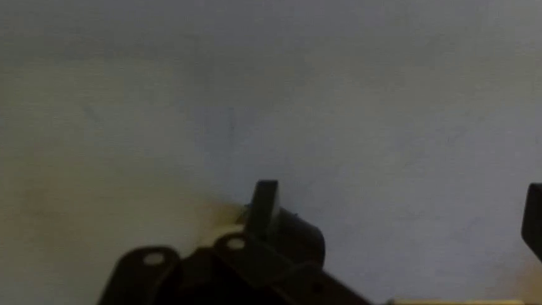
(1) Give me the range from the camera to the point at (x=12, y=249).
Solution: 18.5 centimeters
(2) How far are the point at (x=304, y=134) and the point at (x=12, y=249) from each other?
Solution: 12.1 centimeters
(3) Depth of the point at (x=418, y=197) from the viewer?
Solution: 22.3 centimeters
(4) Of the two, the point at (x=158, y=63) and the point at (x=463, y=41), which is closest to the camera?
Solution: the point at (x=158, y=63)
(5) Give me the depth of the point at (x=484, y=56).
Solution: 21.5 centimeters
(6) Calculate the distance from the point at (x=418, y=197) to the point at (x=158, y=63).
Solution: 13.6 centimeters
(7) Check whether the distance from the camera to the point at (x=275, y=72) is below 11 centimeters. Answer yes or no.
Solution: no
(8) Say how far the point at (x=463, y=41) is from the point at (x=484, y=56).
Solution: 1.4 centimeters
